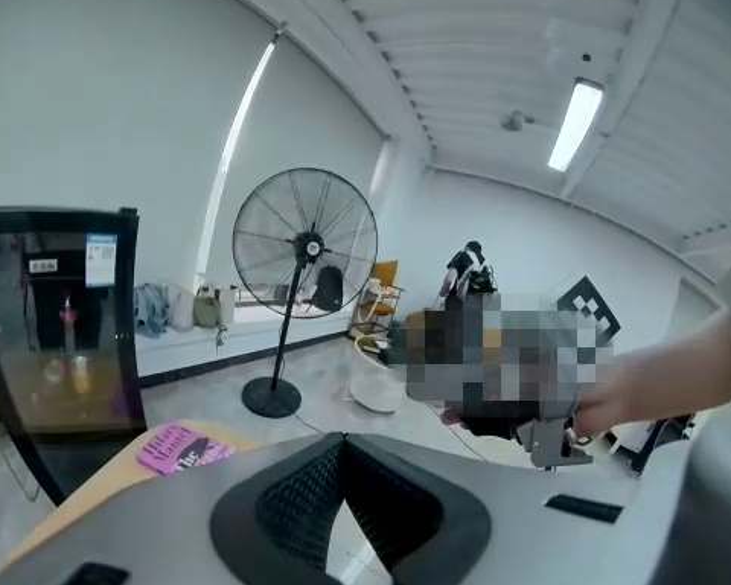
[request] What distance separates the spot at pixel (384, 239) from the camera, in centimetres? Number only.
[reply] 294.0
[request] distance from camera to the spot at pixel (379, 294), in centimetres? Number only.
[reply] 280.0
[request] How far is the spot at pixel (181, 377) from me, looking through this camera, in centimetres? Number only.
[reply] 119.2
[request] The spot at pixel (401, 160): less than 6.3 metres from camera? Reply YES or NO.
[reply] YES.
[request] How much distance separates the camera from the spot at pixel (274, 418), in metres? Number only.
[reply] 1.213
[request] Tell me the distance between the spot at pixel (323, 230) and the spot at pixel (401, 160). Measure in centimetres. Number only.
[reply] 206.4
